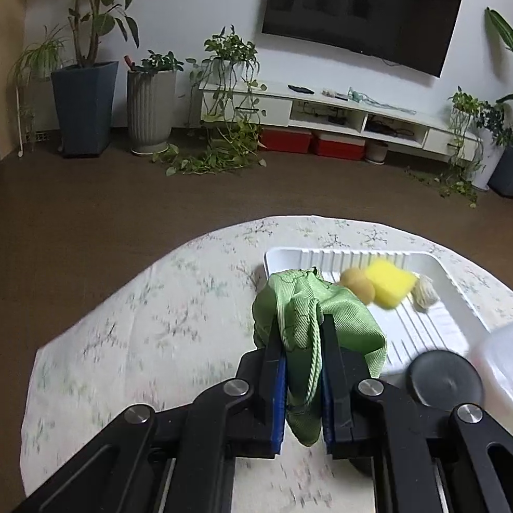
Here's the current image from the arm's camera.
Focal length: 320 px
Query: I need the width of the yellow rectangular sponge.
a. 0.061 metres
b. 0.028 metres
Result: a.
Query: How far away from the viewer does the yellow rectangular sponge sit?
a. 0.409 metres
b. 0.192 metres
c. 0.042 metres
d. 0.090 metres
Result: a.
